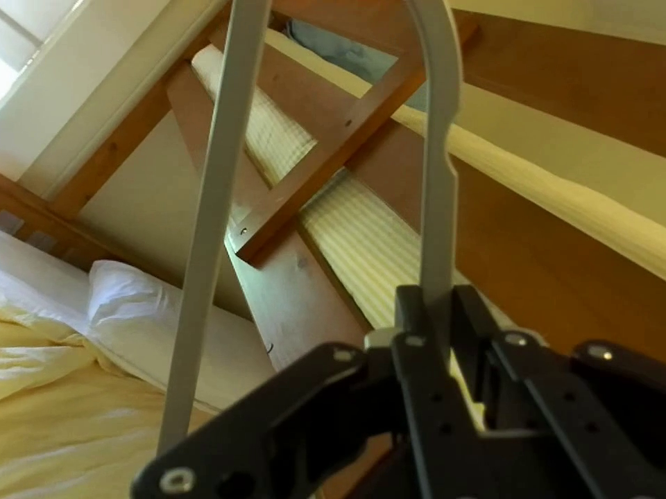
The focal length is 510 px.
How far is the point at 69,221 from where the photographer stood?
1518 mm

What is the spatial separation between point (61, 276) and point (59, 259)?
96mm

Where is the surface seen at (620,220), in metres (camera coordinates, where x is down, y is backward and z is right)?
(-0.019, -0.327, 0.188)

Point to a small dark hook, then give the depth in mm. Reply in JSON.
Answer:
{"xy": [269, 348], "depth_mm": 476}

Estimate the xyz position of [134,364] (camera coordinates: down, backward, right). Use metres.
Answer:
(0.293, -1.304, -0.501)

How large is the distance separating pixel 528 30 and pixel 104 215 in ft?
4.543

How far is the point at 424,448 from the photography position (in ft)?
0.267

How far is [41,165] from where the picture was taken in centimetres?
146.2

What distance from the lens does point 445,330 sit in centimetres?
16.1

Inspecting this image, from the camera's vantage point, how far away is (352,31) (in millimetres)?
741

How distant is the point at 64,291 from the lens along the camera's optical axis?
53.70 inches

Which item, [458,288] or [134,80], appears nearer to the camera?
[458,288]

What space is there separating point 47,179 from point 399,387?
5.326 ft

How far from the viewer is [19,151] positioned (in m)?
1.426

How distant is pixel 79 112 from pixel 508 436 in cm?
159.7

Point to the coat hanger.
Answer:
(439, 229)

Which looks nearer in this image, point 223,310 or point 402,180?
point 402,180

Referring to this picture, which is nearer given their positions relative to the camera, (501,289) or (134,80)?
(501,289)

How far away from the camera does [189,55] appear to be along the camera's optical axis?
146.9 cm
